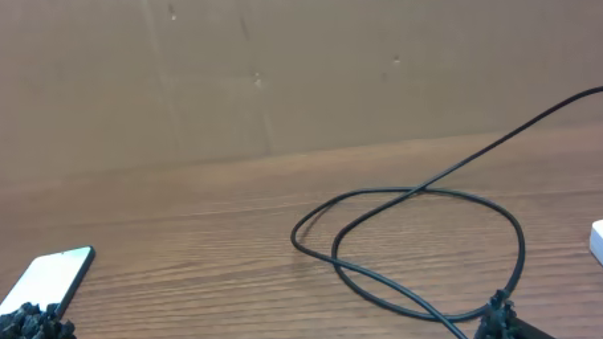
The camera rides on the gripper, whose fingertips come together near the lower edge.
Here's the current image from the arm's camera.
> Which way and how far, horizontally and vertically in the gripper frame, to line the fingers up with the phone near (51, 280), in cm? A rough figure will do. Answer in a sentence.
The alignment correction needed for the phone near (51, 280) in the end effector's frame is 23 cm left and 22 cm down.
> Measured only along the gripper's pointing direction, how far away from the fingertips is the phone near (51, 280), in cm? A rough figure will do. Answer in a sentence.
Projected onto the approach axis, the distance from the fingertips to the phone near (51, 280) comes to 29 cm.
